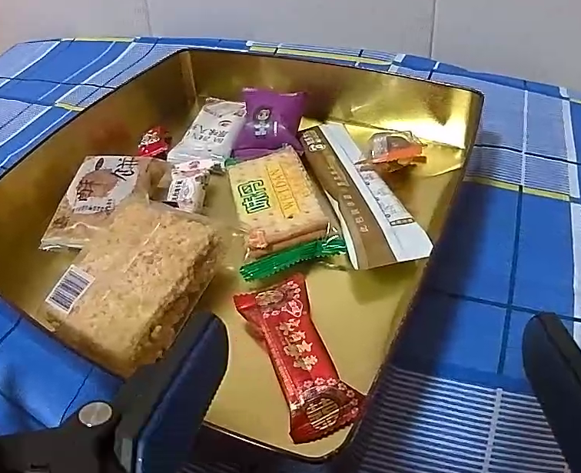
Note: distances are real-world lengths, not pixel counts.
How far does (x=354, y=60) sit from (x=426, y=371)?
1.131 ft

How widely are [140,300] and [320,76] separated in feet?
0.755

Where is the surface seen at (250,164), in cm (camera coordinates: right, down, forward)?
(-2.7, -4.7, 31.4)

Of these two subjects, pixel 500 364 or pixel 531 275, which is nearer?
pixel 500 364

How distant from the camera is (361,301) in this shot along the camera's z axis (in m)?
0.250

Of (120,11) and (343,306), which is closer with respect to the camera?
(343,306)

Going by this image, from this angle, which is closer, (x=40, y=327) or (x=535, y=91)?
(x=40, y=327)

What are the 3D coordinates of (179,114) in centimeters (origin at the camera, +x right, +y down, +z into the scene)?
(-10.6, -11.0, 42.3)

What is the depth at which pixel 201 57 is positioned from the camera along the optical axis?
40.5 centimetres

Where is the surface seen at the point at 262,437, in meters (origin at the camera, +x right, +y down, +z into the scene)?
(-0.015, 0.090, 0.200)

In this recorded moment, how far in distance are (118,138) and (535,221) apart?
0.327 metres

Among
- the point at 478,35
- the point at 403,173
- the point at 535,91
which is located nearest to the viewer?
the point at 403,173

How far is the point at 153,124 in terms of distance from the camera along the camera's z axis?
1.326ft

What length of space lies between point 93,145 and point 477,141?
12.11 inches

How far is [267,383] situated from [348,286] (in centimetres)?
7.2

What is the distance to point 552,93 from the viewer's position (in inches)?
15.49

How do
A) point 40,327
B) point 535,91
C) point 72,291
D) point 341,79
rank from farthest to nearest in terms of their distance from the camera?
point 535,91, point 341,79, point 72,291, point 40,327

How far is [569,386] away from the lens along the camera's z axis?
0.075 metres

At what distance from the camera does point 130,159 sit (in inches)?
12.86

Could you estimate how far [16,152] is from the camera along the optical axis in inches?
15.95

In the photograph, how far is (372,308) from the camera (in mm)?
246

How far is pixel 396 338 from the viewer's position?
6.98 inches

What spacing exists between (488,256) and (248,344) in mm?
146
